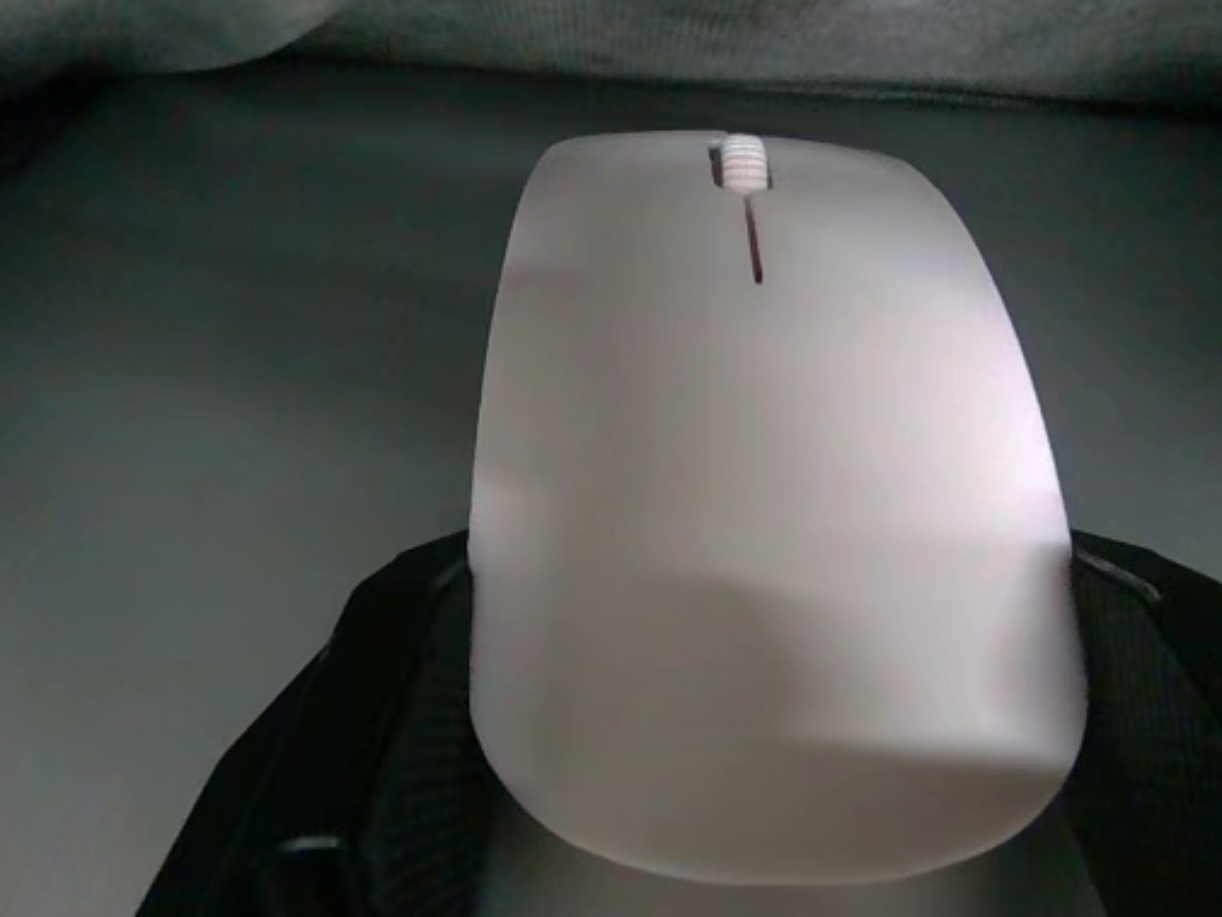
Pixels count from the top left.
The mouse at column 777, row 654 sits 7.9 centimetres from the camera.
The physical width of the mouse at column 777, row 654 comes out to 5.7 centimetres.
